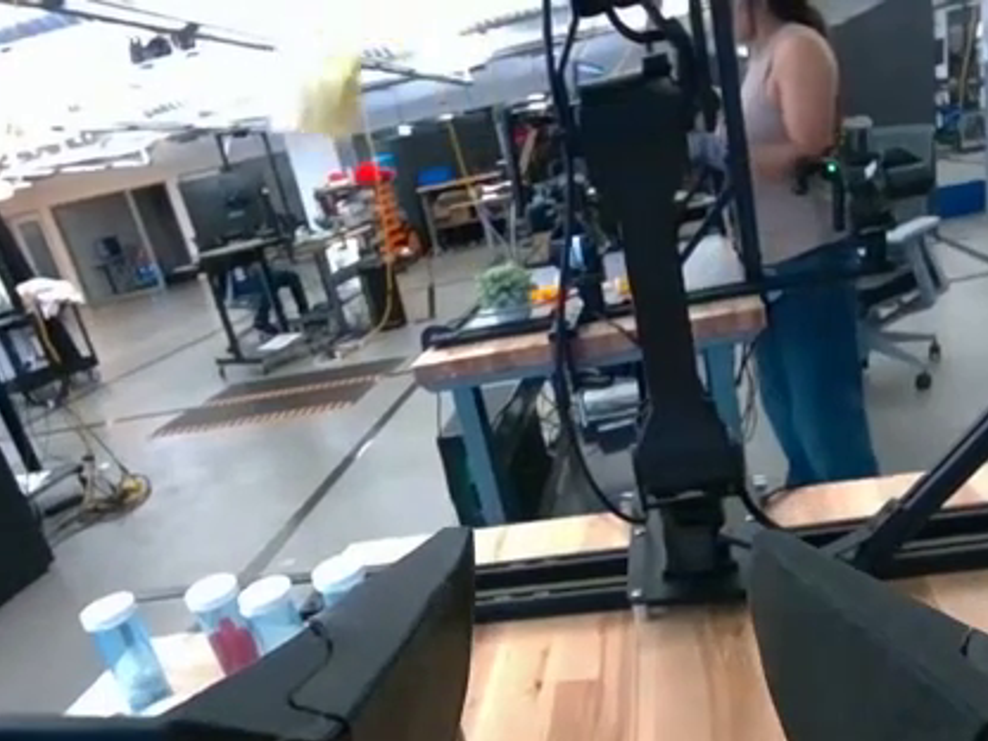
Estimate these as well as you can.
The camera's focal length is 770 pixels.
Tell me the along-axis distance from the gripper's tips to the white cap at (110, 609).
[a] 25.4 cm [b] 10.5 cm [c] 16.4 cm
a
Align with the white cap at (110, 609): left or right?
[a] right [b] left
b
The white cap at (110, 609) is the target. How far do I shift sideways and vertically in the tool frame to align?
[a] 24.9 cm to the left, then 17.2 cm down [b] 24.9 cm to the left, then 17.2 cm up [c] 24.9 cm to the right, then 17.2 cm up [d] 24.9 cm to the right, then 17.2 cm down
a
